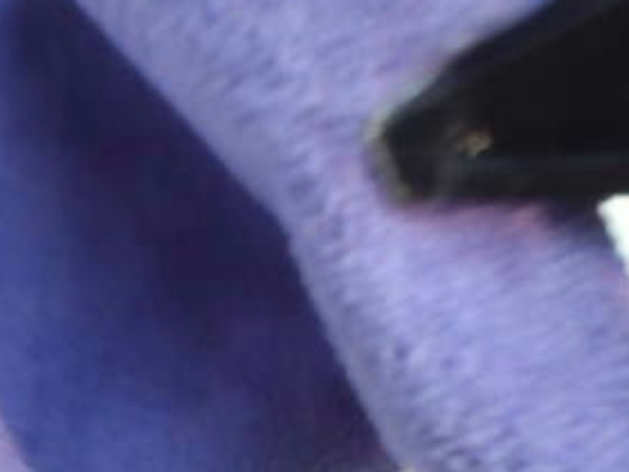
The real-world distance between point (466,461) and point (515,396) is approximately 0.9 centimetres.
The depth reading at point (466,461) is 11.4 centimetres.
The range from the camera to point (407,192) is 11.2 centimetres.
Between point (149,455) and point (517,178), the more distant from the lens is point (149,455).
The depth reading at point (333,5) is 10.9 centimetres.
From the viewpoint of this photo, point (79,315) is 19.6 centimetres away.
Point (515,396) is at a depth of 11.4 centimetres.
